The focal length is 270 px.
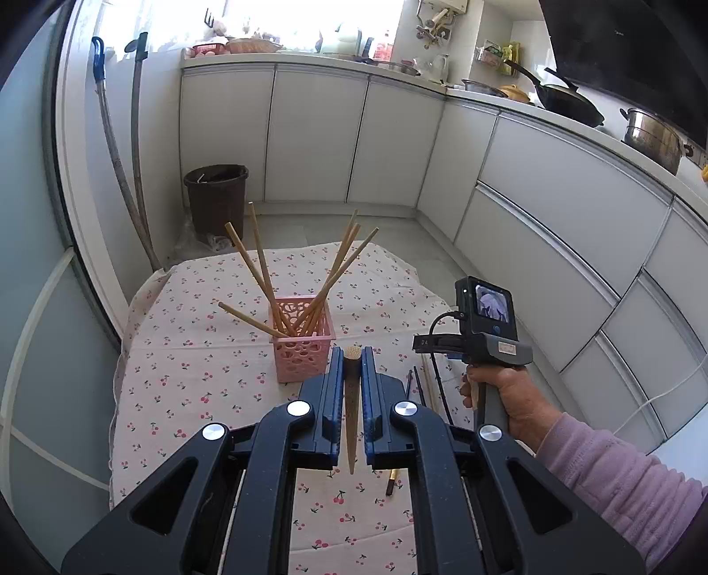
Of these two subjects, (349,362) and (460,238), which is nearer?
(349,362)

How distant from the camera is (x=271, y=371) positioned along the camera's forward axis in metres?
0.37

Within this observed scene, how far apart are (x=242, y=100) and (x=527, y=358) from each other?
1225 mm

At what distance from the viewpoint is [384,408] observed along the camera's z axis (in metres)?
0.08

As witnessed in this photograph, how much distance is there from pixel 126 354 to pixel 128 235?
0.41 metres

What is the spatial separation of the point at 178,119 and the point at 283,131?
1.585 ft

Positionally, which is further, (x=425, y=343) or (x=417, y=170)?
(x=417, y=170)

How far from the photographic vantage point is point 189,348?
1.198 ft

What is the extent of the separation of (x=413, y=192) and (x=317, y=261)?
1.01 metres

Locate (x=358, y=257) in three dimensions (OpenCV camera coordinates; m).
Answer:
(0.011, -0.072, 0.625)

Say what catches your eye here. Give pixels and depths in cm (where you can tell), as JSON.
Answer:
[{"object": "small screen", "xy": [490, 300], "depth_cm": 31.4}, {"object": "lilac knitted sleeve", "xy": [619, 483]}]

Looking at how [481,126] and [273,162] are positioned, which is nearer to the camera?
[481,126]

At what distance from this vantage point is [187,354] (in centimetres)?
35.7

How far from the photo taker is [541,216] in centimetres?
71.2

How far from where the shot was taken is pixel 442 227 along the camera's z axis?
4.116 feet

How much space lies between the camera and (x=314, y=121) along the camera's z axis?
3.311ft

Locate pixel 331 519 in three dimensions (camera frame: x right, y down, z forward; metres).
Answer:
(-0.026, 0.261, 0.225)

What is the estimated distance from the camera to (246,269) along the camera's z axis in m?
0.53
